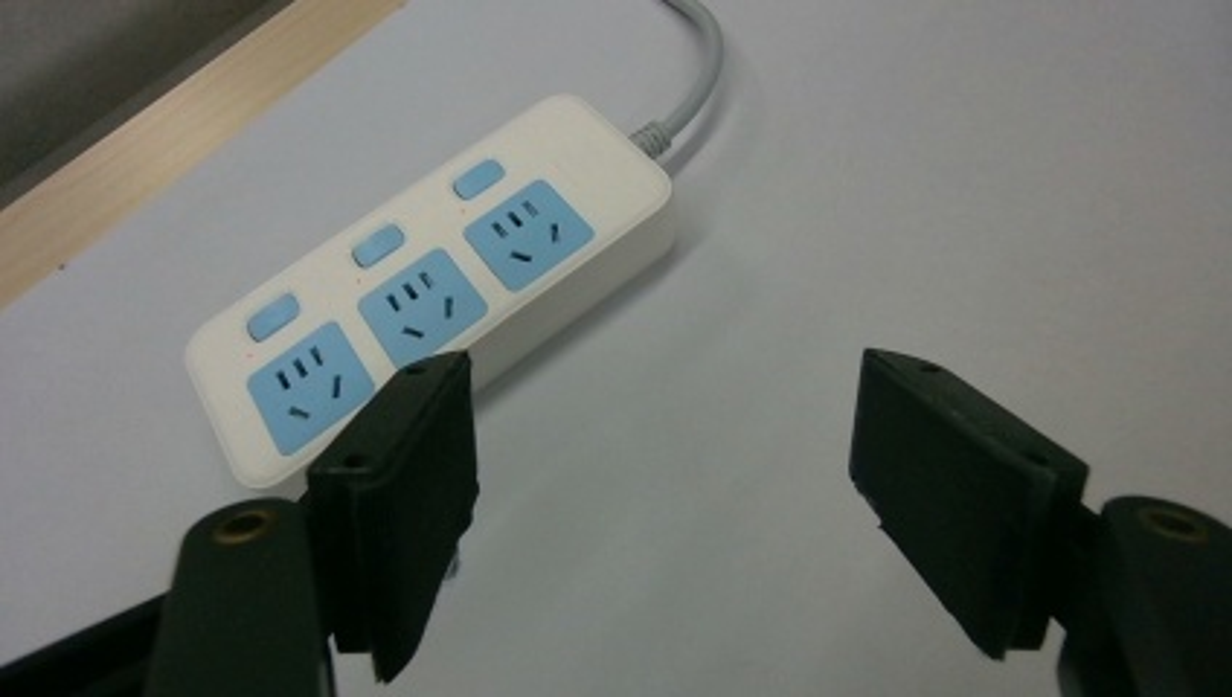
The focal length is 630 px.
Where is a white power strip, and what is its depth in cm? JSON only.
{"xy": [501, 245], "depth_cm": 21.0}
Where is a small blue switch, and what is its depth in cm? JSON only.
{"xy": [274, 315], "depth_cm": 21.1}
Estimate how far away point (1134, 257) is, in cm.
21.4
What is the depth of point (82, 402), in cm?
24.4
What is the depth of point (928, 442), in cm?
8.2
